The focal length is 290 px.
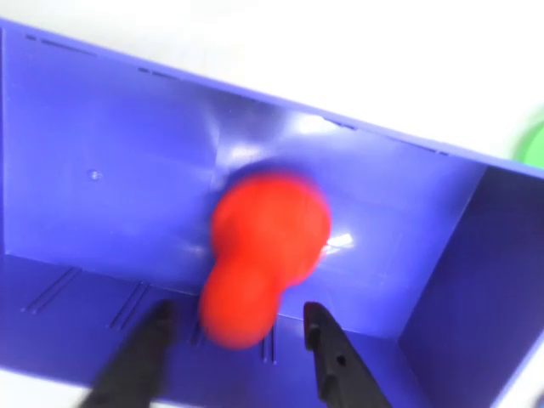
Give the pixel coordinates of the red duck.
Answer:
[264, 256]

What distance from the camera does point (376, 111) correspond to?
0.163 m

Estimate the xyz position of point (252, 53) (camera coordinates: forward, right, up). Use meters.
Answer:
(0.160, 0.003, 0.091)

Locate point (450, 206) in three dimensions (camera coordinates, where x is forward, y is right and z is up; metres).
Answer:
(0.172, 0.118, 0.010)

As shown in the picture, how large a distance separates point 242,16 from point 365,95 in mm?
78

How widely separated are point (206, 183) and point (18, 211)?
0.110 metres

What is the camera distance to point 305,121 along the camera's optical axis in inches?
6.38

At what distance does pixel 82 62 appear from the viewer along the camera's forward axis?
0.512 feet

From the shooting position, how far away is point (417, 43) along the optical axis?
158 millimetres

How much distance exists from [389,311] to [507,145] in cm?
11.5

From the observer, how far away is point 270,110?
161 millimetres

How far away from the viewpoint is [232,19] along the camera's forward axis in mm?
158

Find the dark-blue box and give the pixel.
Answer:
(103, 188)

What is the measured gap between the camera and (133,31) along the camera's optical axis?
0.527 ft

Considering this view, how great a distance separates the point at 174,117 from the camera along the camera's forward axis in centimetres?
16.2

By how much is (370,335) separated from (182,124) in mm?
172
